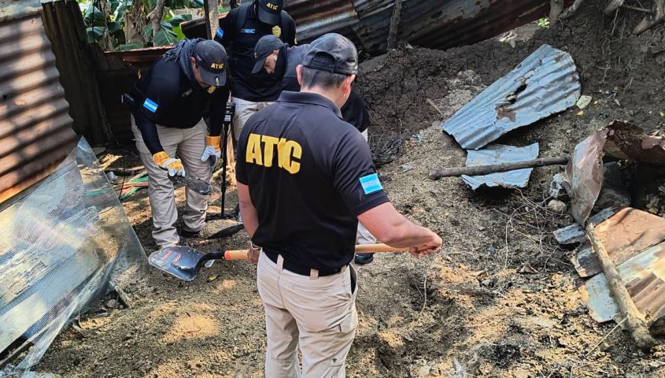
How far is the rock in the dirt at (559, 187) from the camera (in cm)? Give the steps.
Endpoints: (557, 173), (557, 199)
Physical size ~ 23.0 cm
Size in pixels = 199 - 173 = 26 px
Focal length ~ 500 px
Depth = focal length * physical size / size in pixels = 500 * 23.0 / 26 = 442.3 cm
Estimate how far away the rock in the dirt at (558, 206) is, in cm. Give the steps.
Endpoints: (548, 203), (566, 209)
Physical size ~ 17.0 cm
Size in pixels = sqrt((566 - 548)**2 + (209 - 203)**2) = 19 px
Depth = focal length * physical size / size in pixels = 500 * 17.0 / 19 = 447.4 cm
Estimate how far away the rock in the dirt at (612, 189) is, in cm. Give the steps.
Endpoints: (612, 162), (612, 207)
Physical size ~ 36.0 cm
Size in pixels = 207 - 162 = 45 px
Depth = focal length * physical size / size in pixels = 500 * 36.0 / 45 = 400.0 cm
